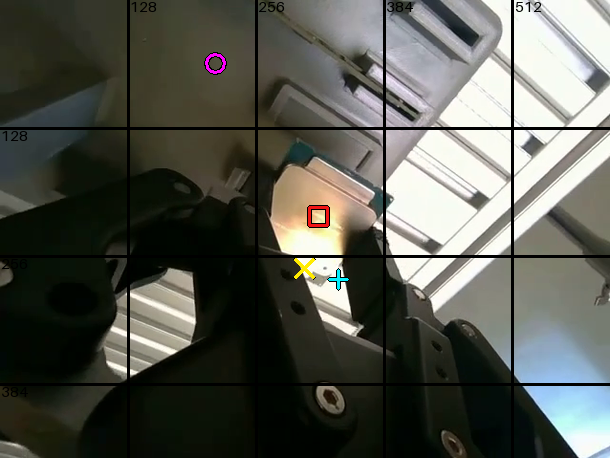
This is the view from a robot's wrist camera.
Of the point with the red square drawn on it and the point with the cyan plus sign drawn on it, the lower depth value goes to the point with the red square drawn on it.
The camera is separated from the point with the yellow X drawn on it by 15.5 cm.
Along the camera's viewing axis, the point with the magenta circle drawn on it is 17.4 cm out.
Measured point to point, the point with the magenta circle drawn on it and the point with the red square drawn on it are 9.1 cm apart.
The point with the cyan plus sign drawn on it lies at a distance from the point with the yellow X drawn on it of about 10.3 cm.
